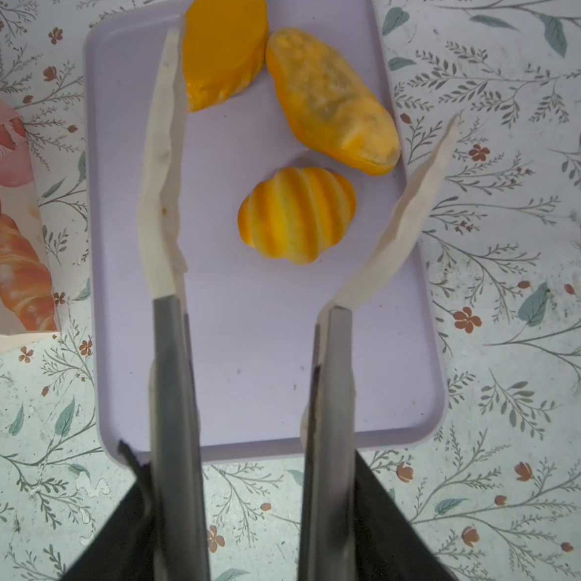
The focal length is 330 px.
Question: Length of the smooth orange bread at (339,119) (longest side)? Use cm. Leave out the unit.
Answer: 12.9

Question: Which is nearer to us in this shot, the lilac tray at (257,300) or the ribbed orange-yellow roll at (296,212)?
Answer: ribbed orange-yellow roll

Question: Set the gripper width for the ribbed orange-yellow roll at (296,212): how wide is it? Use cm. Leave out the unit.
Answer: 7.4

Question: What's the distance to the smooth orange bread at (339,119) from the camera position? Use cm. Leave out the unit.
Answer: 24.6

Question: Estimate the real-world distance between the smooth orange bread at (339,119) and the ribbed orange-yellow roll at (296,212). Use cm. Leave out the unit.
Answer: 7.8

